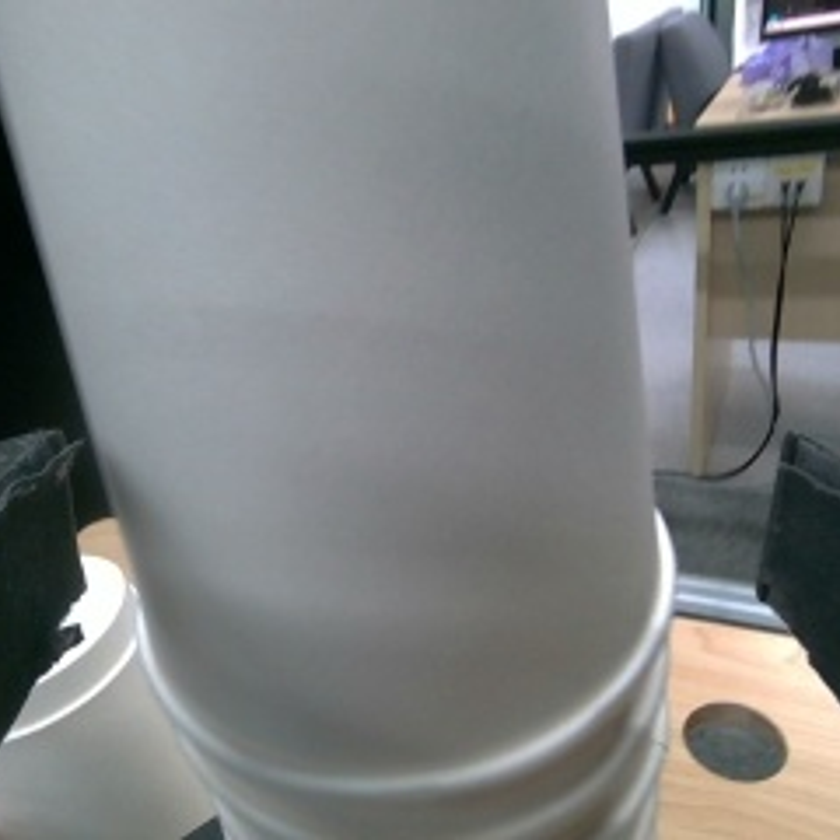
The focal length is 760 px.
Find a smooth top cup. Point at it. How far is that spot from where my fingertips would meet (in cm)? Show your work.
Where the fingertips would meet: at (414, 477), depth ≈ 11.2 cm
Smooth top cup: at (351, 386), depth ≈ 8.3 cm
Forward = object depth - fingertip depth = 8.3 - 11.2 = -2.9 cm
Right of the fingertips ≈ -0.9 cm
Down from the fingertips ≈ -1.2 cm
Straight-line distance = sqrt(forward^2 + right^2 + down^2) = sqrt((-2.9)^2 + (-0.9)^2 + (-1.2)^2) = 3.3 cm
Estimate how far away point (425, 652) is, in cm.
9.3
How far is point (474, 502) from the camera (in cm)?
8.8
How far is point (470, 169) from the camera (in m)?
0.078
